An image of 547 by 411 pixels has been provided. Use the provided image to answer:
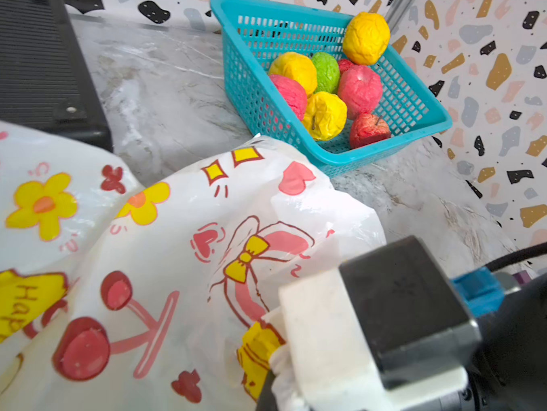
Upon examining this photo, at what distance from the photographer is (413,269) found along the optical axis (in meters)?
0.07

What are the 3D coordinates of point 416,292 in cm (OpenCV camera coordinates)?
(3.6, 2.1, 6.5)

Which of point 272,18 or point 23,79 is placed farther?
point 272,18

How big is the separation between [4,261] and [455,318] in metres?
0.20

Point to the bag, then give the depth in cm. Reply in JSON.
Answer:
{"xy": [287, 391], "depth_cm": 7.1}

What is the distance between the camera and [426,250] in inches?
2.77

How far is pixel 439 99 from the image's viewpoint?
2.173ft

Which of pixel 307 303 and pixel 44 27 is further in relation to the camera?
pixel 44 27

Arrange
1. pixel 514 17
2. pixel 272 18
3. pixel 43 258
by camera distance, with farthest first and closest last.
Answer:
pixel 514 17 → pixel 272 18 → pixel 43 258

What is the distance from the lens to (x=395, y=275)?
0.229 ft

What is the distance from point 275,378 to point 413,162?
56.8 centimetres

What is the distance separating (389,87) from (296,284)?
0.54 metres

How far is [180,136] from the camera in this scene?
13.77 inches

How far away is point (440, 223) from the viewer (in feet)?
1.57

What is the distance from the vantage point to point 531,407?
4.08 inches

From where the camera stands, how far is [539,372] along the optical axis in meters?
0.10

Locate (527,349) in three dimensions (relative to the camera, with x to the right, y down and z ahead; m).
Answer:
(0.107, 0.056, 0.105)

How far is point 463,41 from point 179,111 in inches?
24.82
